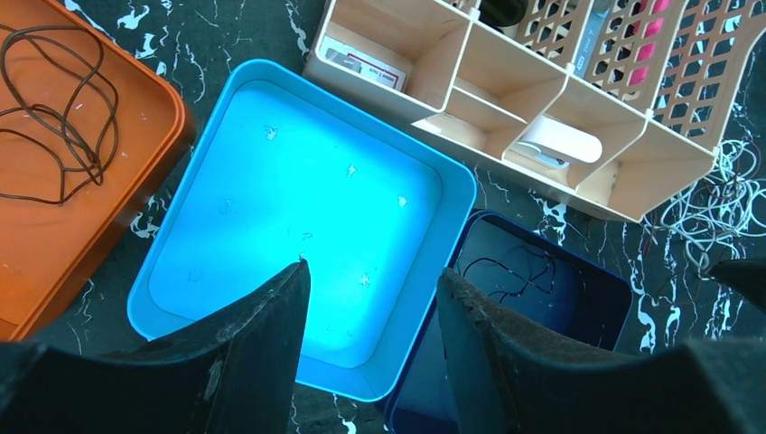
teleop check: sideways distance from claw to the navy tray seen at (623, 289)? Report lengths in cm. A rough figure will do.
Taken left-right from the claw, the navy tray seen at (623, 289) is located 22 centimetres to the right.
Could you estimate how far the cyan tray seen at (465, 181) is from the fingertips of the gripper? Report lengths in cm. A rough figure will do.
The cyan tray seen at (465, 181) lies roughly 16 centimetres from the fingertips.
How far forward, along the gripper's axis, is the navy tray seen at (623, 289) from the tips of the jaws? Report lengths in cm. A rough figure will do.
To be level with the navy tray seen at (623, 289), the gripper must still advance 9 centimetres.
